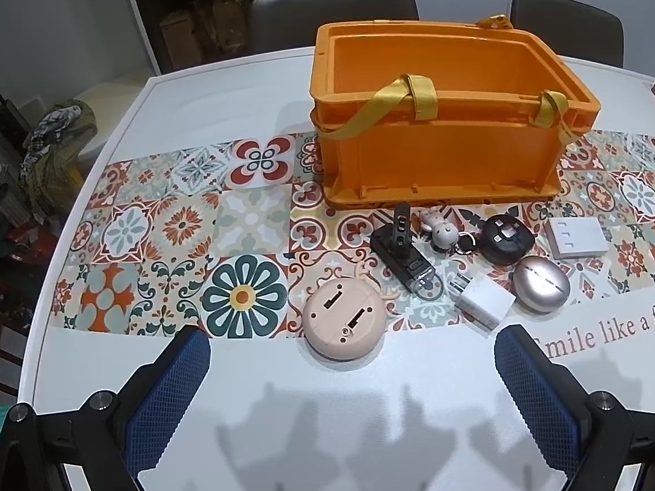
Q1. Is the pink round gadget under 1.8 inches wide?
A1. no

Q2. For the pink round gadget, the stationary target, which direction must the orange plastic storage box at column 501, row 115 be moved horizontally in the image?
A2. left

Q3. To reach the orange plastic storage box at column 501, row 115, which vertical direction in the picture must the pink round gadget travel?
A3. up

